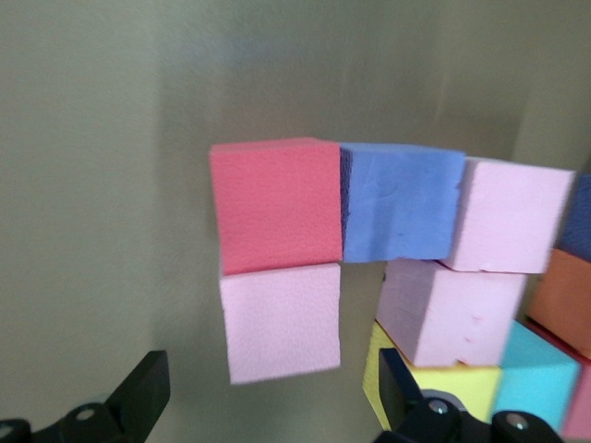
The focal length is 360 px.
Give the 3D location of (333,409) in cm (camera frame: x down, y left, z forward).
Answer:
(14.9, -2.9, 28.3)

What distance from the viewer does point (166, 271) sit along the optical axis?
0.747 ft

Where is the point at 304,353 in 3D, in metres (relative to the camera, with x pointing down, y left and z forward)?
(0.068, -0.003, 0.185)

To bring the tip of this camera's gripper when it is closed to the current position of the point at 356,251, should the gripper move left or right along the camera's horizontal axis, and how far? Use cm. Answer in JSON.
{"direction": "right", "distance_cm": 4.1}

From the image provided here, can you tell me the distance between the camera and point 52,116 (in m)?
0.193

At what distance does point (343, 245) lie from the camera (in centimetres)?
18.3

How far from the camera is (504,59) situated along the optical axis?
0.232 metres

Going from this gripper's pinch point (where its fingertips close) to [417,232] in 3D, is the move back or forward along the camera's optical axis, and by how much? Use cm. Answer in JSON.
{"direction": "forward", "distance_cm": 2.3}

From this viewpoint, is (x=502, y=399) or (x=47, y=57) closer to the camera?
(x=47, y=57)

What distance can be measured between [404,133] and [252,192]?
4.84 inches

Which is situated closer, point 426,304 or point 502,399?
point 426,304

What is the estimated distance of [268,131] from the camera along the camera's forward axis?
0.217 meters

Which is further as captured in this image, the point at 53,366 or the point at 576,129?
the point at 576,129

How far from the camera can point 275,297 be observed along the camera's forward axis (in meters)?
0.174

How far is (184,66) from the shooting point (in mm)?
199

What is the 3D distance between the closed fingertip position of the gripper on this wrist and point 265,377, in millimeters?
27

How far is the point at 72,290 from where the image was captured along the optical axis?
220mm

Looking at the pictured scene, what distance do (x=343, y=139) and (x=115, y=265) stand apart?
0.533ft

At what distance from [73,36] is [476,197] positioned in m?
0.227

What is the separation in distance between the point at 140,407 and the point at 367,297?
0.574ft

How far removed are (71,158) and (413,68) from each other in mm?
210

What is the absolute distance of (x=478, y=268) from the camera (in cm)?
19.6

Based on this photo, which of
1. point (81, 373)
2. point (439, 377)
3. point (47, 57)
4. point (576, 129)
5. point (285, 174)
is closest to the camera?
point (285, 174)

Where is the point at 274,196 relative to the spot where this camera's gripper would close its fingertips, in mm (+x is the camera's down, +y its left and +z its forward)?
(-72, 0, 2)

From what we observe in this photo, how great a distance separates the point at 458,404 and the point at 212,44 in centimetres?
25.9

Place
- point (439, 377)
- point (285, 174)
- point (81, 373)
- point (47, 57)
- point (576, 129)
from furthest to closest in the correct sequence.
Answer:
1. point (576, 129)
2. point (81, 373)
3. point (439, 377)
4. point (47, 57)
5. point (285, 174)

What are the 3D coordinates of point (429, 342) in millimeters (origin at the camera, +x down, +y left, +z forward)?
(70, -77, 208)
